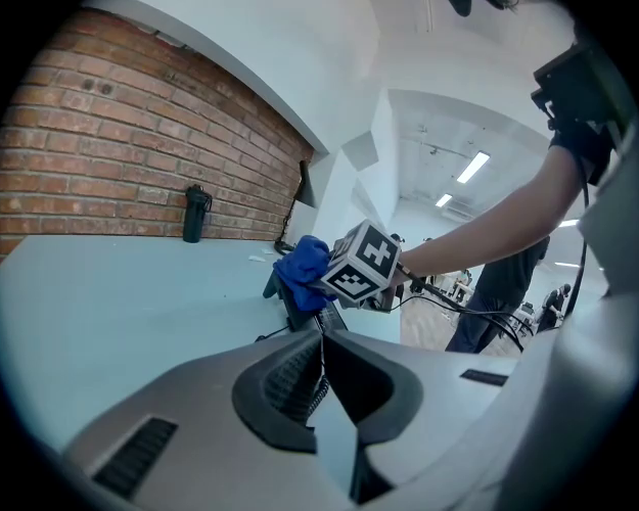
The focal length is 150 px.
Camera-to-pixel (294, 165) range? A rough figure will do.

Depth: 0.9 metres.

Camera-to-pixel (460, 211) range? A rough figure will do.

Depth: 3.8 metres.

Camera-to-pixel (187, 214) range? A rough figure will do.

Depth: 0.4 metres.

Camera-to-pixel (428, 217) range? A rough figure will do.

Depth: 4.3 metres.

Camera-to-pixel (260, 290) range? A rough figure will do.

Depth: 0.4 metres.

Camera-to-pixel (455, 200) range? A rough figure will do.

Depth: 3.8 metres.

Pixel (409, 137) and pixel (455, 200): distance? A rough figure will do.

Estimated: 3.0 metres.

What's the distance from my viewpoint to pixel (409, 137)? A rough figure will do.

Estimated at 2.3 metres.

